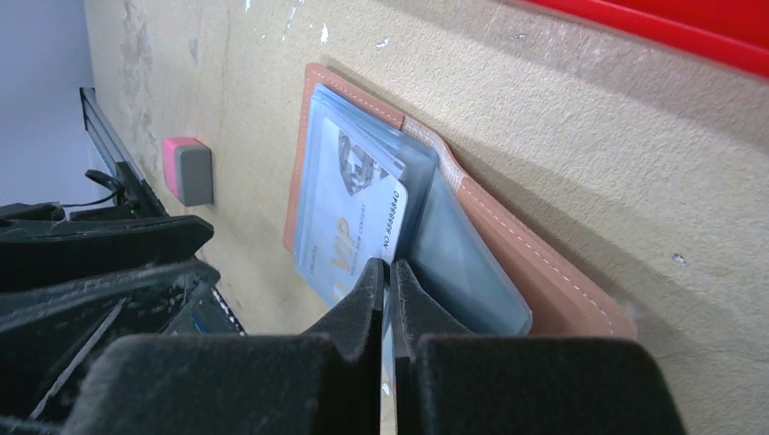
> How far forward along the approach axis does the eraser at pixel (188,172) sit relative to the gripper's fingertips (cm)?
12.1 cm
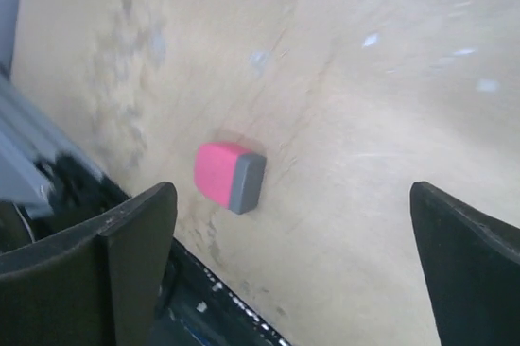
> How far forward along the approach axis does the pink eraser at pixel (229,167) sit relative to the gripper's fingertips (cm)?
8.8 cm
